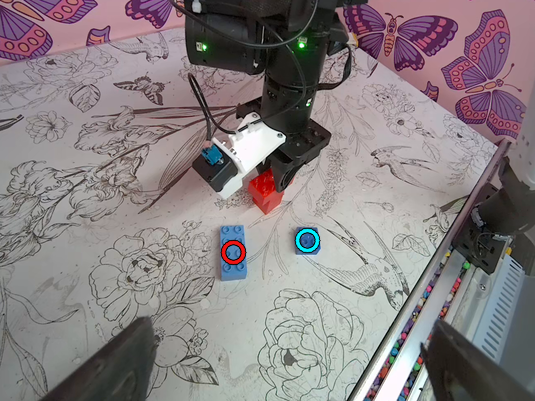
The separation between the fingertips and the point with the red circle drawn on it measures 275 mm.
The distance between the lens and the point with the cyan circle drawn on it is 386 mm.
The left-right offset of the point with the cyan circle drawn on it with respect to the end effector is 20 mm right.
